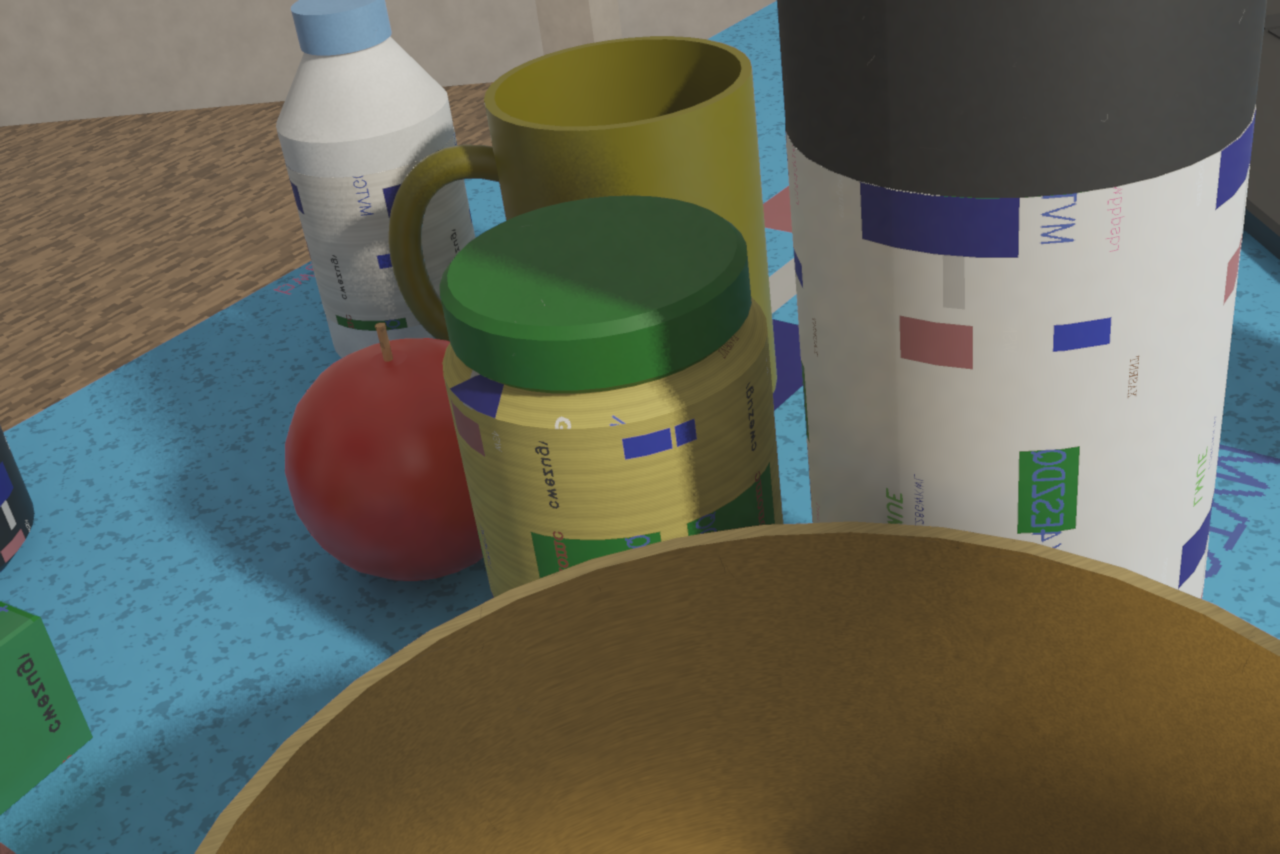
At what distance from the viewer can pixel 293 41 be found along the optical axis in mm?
2883

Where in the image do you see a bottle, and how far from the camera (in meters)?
(361,164), 0.468 meters

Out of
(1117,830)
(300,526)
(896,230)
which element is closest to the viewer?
(896,230)

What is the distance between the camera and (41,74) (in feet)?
9.724

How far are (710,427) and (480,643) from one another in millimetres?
75

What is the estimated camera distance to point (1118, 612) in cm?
22.6

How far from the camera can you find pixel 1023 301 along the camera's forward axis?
22.2 cm

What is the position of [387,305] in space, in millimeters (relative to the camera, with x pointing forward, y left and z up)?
(495, 86, 41)

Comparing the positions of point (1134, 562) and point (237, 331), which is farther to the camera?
point (237, 331)

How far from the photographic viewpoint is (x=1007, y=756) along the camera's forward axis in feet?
0.835

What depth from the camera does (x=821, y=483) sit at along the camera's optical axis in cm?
27.3

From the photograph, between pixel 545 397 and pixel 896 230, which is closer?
pixel 896 230

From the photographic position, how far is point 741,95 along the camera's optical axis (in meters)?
0.406

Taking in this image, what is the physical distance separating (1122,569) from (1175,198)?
0.187ft

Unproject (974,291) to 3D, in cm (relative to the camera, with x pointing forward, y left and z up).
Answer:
(22.3, -5.1, 2.1)

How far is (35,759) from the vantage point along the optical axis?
349mm

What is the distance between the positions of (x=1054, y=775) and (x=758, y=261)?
0.218 m

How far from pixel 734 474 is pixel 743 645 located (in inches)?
2.08
